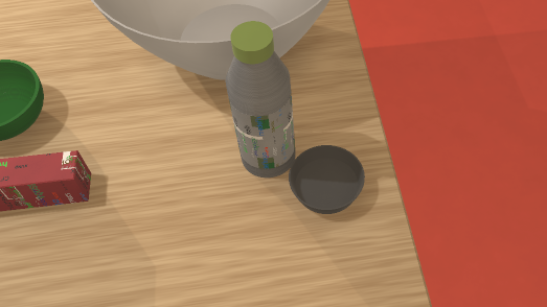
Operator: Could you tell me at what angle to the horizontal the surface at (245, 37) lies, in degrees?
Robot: ~0°
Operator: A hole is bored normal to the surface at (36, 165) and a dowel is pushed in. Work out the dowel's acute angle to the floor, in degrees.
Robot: ~90°
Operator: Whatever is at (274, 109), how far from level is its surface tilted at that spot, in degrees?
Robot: ~90°
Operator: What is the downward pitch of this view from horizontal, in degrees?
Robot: ~56°
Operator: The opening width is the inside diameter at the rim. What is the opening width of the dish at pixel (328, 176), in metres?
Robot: ~0.062m
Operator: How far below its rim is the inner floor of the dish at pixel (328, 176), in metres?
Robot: ~0.013m
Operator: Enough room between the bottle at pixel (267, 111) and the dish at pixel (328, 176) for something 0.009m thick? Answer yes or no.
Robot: no
